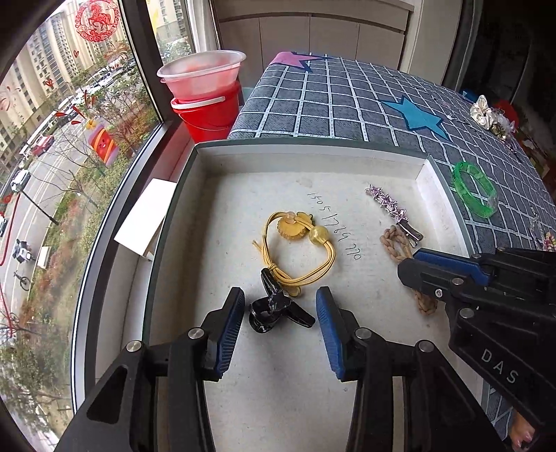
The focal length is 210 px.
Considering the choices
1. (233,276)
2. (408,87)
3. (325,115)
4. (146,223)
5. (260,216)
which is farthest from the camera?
(146,223)

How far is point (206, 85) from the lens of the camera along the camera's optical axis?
2.170 ft

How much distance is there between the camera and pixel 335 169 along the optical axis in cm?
17.3

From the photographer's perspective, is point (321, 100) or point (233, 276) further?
point (321, 100)

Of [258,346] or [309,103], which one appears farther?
[309,103]

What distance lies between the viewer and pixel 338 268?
0.447 ft

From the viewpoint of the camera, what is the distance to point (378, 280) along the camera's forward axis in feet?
0.430

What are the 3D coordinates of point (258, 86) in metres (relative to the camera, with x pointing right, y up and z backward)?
(-0.034, 0.233, -0.270)

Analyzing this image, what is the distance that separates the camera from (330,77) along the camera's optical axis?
29.8 cm

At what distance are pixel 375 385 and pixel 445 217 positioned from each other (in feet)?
0.493

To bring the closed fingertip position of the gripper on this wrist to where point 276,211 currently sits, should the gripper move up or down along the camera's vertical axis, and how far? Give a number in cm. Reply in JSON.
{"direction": "up", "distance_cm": 5.4}

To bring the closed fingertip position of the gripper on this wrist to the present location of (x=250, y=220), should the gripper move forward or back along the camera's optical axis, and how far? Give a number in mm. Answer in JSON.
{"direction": "forward", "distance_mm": 25}

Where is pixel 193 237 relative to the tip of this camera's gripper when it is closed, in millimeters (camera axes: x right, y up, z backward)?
(-62, 35, -13)

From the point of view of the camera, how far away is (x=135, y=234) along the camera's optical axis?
589mm

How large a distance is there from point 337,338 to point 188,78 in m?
0.907

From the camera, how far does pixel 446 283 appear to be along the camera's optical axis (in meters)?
0.084

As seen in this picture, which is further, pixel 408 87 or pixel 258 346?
pixel 408 87

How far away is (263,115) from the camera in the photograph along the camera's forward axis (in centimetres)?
22.8

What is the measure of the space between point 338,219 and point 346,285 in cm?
4.9

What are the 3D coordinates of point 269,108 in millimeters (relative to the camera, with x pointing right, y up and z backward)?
(-14, 165, -237)

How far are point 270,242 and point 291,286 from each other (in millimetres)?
37

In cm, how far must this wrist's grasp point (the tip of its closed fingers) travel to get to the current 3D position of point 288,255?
2.6

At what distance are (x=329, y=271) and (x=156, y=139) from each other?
1063mm

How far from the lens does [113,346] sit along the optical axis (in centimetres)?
54.3

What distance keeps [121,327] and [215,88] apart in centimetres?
102.9

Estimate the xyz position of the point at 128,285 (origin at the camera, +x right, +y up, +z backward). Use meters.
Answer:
(-0.607, -0.192, -0.683)

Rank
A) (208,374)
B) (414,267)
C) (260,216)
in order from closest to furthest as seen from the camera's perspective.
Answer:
(208,374)
(414,267)
(260,216)
